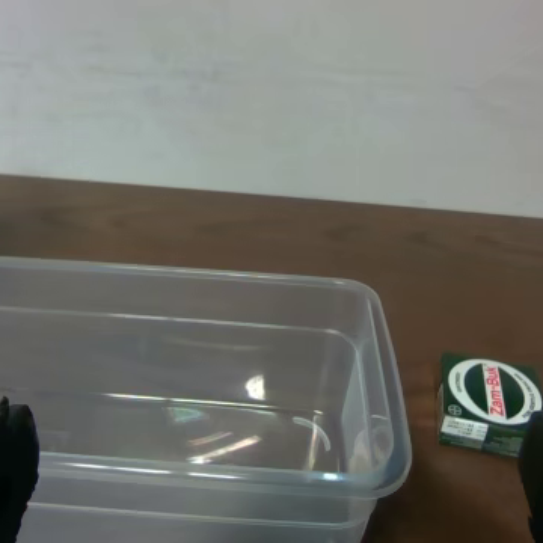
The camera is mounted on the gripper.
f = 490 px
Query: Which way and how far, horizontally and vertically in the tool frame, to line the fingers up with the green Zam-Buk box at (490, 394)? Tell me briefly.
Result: You'd move 0.130 m right and 0.124 m down.
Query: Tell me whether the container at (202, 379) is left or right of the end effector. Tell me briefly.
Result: The answer is left.
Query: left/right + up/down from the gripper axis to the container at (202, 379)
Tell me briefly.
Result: Move 0.048 m left and 0.120 m down.
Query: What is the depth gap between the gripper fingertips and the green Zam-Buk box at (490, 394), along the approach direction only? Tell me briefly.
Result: Roughly 0.171 m ahead of the tips.
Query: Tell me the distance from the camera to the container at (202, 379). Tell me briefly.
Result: The container at (202, 379) sits about 0.308 m away.
